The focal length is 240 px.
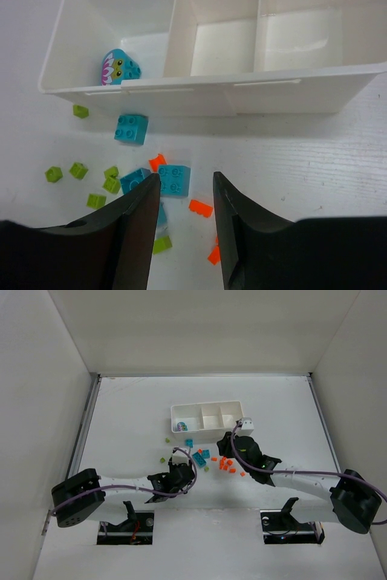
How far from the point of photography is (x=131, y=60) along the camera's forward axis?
30.7 centimetres

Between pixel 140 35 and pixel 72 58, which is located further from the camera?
pixel 140 35

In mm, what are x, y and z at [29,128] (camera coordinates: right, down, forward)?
(-268, -30, 384)

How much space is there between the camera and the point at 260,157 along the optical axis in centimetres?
24.4

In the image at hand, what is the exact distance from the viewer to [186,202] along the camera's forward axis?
0.854 feet

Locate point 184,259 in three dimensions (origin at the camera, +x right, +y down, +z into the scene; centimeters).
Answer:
(-1.0, 11.6, 24.6)

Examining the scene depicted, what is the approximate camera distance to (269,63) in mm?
261

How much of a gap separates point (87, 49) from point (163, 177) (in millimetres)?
193

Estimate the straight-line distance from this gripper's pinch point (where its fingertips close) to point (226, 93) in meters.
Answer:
0.087

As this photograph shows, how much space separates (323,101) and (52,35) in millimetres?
288

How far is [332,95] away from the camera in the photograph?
18.5 cm

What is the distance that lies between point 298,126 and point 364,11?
5.38 inches

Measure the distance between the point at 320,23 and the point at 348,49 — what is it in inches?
1.66

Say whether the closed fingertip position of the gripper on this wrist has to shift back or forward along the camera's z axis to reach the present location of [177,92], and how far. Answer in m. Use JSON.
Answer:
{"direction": "forward", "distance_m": 0.059}

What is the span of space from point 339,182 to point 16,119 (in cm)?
47.9

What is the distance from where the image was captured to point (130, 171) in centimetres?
29.5

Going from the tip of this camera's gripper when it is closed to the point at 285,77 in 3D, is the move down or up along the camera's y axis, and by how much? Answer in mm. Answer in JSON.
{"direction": "up", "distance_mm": 66}

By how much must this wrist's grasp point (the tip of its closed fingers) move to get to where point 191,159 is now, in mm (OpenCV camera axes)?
(1, -5, 121)

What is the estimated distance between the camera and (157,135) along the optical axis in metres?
0.294

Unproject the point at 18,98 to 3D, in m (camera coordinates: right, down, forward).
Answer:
(-0.309, -0.085, 0.415)

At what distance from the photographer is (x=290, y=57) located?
0.835 ft

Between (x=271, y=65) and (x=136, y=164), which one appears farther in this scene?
(x=136, y=164)

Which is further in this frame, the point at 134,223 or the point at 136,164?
the point at 136,164

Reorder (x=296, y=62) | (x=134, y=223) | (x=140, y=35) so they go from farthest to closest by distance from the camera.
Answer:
(x=140, y=35)
(x=296, y=62)
(x=134, y=223)

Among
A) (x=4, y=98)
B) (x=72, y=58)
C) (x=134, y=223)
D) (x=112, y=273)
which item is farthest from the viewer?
(x=4, y=98)

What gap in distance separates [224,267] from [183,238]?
0.167 metres

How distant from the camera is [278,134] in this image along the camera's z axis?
24.3 centimetres
